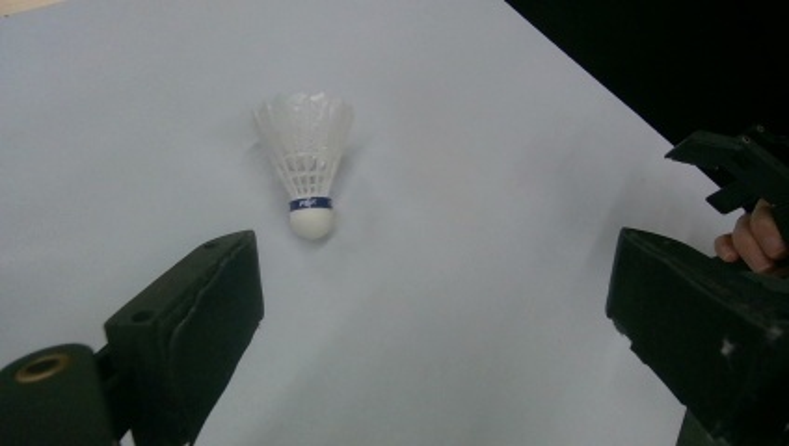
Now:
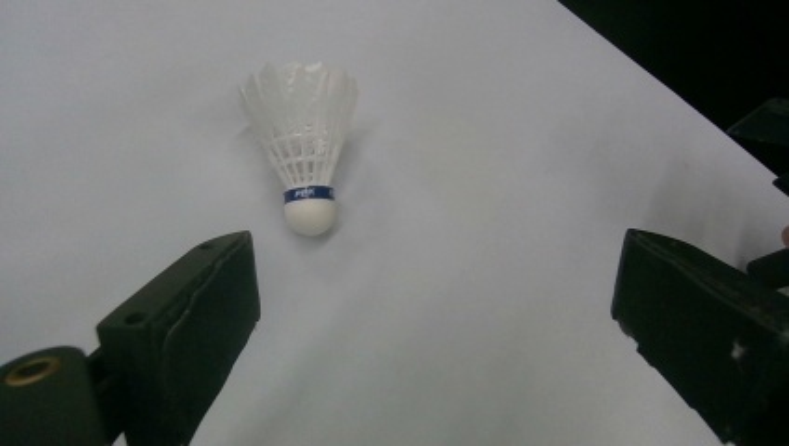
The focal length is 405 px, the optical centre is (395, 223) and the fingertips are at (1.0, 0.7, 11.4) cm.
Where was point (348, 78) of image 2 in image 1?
[346, 106]
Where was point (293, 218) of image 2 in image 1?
[296, 224]
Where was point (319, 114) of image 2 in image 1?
[321, 136]
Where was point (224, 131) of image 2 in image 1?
[236, 145]
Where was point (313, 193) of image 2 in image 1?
[314, 203]
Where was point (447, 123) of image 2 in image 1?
[432, 140]
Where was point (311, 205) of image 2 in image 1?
[313, 213]
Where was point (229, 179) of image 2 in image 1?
[241, 188]
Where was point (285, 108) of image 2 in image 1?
[292, 132]
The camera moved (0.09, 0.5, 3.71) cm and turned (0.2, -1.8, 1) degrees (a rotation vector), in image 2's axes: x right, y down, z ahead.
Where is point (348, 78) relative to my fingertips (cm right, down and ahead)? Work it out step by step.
In image 1: (346, 106)
Lens distortion: small
Without the rotation = (346, 106) rotated by (-0.2, 1.8, -1) degrees = (357, 109)
Shift in y = 109 - 78 = 31 px
Pixels from centre = 109 - 223 = -114 px
Depth = (focal length × move down - pixels from centre × move ahead) / shift = (405 × 0.5 - (-114) × 3.71) / 31 = (202.5 - (-422.94)) / 31 = 625.44 / 31 = 20.2 cm
Right of the camera = (x - centre x) × depth / focal length = (348 - 395) × 20.2 / 405 = -2.3 cm
Down from the camera = (y - centre y) × depth / focal length = (78 - 223) × 20.2 / 405 = -7.2 cm
Offset = (right, down, depth) - fingertips = (-2.3, -7.2, 20.2) - (1.0, 0.7, 11.4) = (-3.3, -7.9, 8.8) cm
Is that point where the fingertips would close? no
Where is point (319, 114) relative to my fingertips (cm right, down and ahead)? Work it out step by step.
In image 1: (321, 136)
Lens distortion: small
Without the rotation = (321, 136) rotated by (-0.2, 1.8, -1) degrees = (333, 139)
Shift in y = 139 - 114 = 25 px
Pixels from centre = 139 - 223 = -84 px
Depth = (focal length × move down - pixels from centre × move ahead) / shift = (405 × 0.5 - (-84) × 3.71) / 25 = (202.5 - (-311.64)) / 25 = 514.14 / 25 = 20.6 cm
Right of the camera = (x - centre x) × depth / focal length = (319 - 395) × 20.6 / 405 = -3.9 cm
Down from the camera = (y - centre y) × depth / focal length = (114 - 223) × 20.6 / 405 = -5.5 cm
Offset = (right, down, depth) - fingertips = (-3.9, -5.5, 20.6) - (1.0, 0.7, 11.4) = (-4.9, -6.2, 9.2) cm
Is that point where the fingertips would close? no
